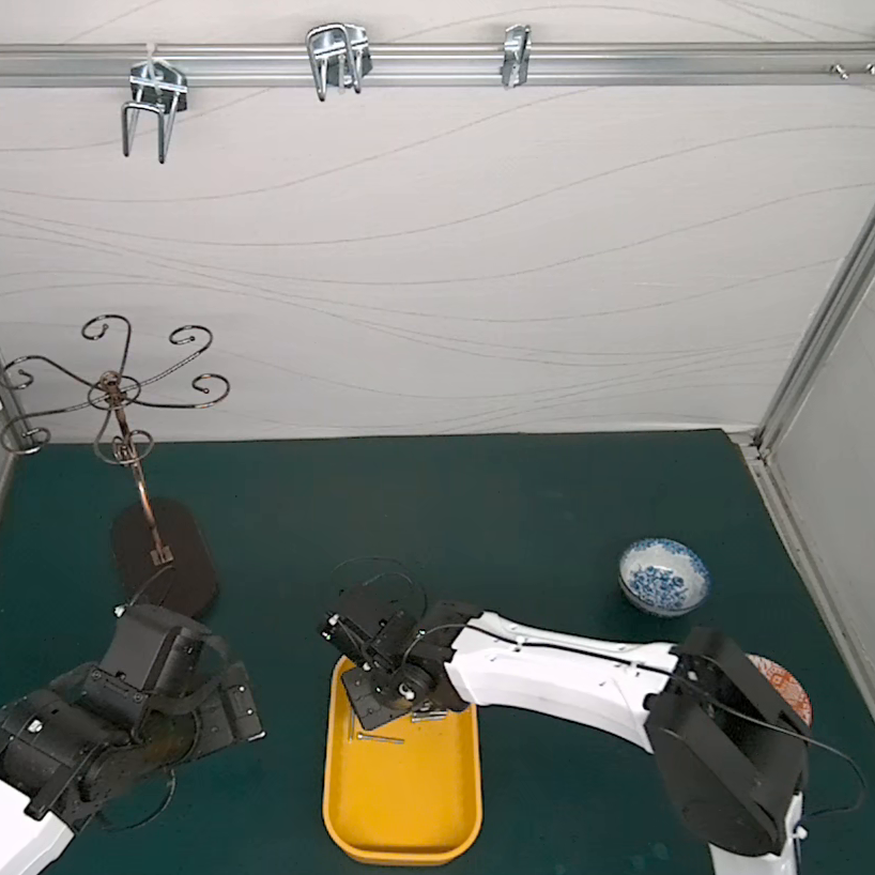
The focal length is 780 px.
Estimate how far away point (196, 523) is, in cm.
110.4
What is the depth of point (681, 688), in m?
0.537
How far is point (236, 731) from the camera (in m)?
0.674
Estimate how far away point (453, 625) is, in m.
0.664
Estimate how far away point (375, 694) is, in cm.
79.8
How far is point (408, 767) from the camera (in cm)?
91.1
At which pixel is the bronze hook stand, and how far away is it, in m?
(165, 558), 1.072 m
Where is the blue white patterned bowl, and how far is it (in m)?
(665, 578), 1.059 m
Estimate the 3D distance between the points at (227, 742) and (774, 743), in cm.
41.4
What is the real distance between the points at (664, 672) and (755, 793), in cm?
9.2
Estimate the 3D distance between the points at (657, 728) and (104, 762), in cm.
34.9
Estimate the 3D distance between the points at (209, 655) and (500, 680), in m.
0.223
